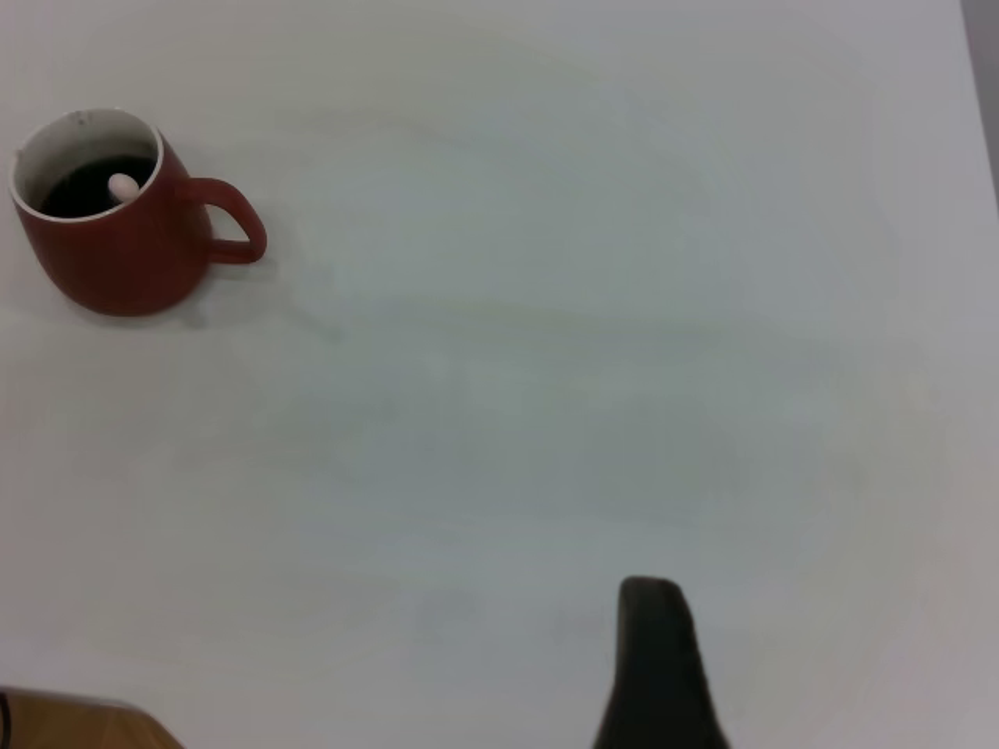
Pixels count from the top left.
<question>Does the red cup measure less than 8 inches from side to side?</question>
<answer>Yes</answer>
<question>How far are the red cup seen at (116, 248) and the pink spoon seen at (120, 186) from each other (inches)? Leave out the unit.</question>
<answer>1.7</answer>
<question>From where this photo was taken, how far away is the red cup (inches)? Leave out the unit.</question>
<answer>19.8</answer>
